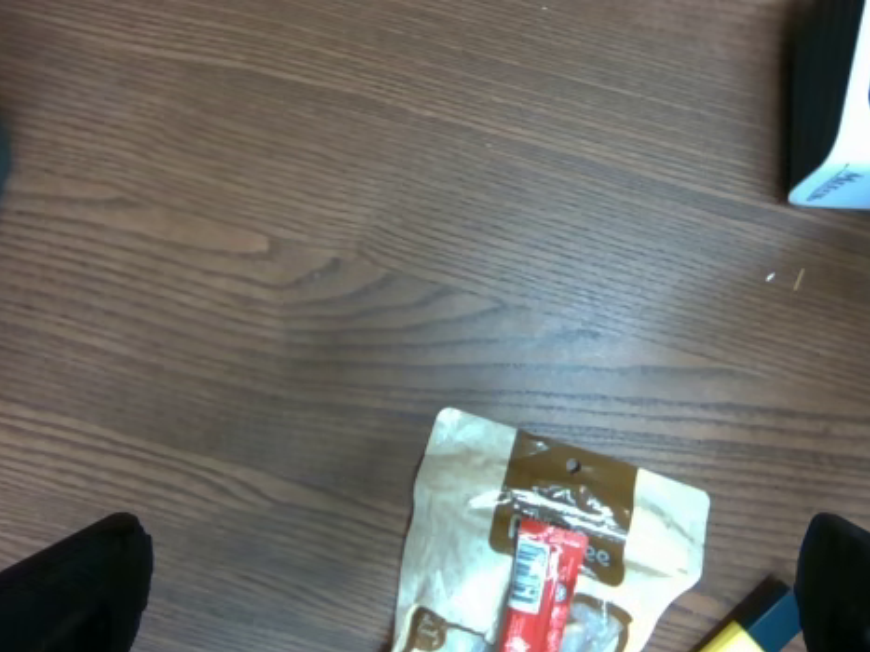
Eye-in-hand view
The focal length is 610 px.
Operator: How far forward is the snack bag near (502, 475), measured from the fingertips along where the gripper points?
A. 38.0 cm
B. 18.3 cm
Robot: B
Operator: I need the approach-axis distance from the fingertips to the yellow highlighter.
A. 6.5 cm
B. 14.1 cm
Robot: B
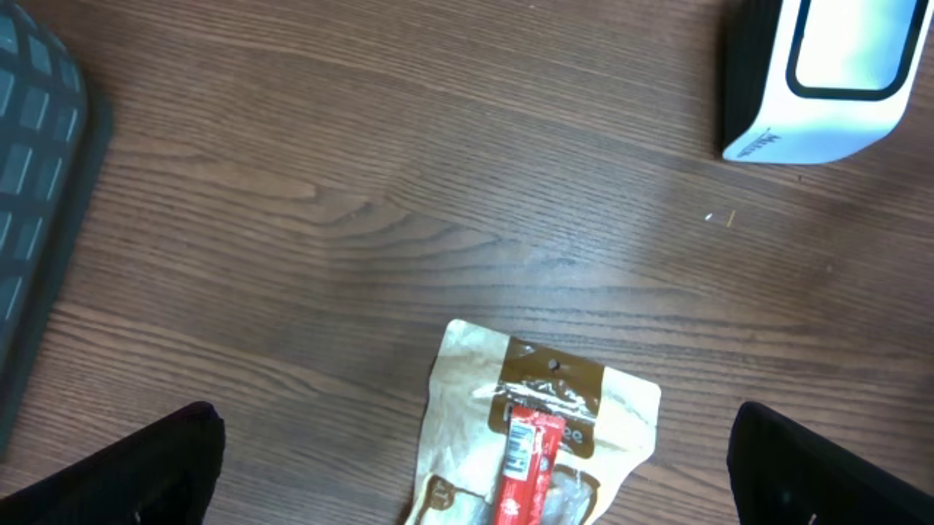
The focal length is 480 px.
Operator: How far forward is the snack bag near (498, 372), measured from the fingertips along where the gripper points?
A. 30.7 cm
B. 18.3 cm
Robot: B
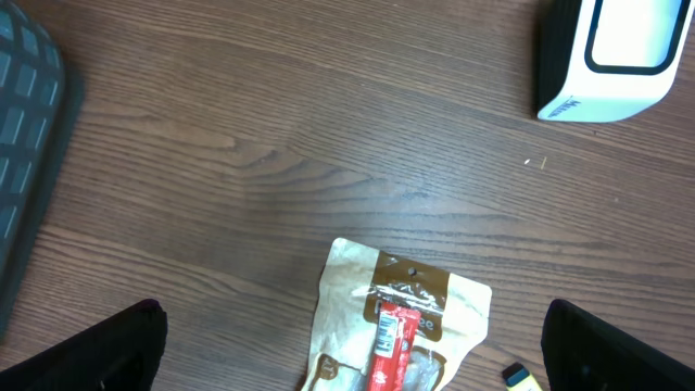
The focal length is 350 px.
Operator: How far forward is the yellow highlighter, measured from the fingertips along where the gripper points?
A. 24.0 cm
B. 14.8 cm
Robot: B
